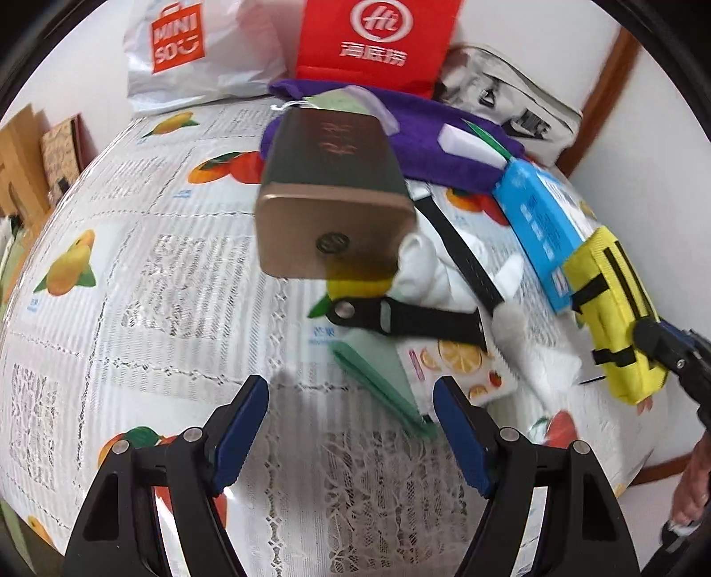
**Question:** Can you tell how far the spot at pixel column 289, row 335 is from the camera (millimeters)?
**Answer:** 143 millimeters

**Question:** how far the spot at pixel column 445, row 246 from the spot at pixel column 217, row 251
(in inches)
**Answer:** 6 inches

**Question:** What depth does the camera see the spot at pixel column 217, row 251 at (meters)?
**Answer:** 0.16 meters

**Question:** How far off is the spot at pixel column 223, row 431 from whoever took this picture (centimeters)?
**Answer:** 7 centimeters

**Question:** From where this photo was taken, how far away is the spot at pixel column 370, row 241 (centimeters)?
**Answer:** 14 centimeters

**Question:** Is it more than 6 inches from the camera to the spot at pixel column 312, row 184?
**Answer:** No

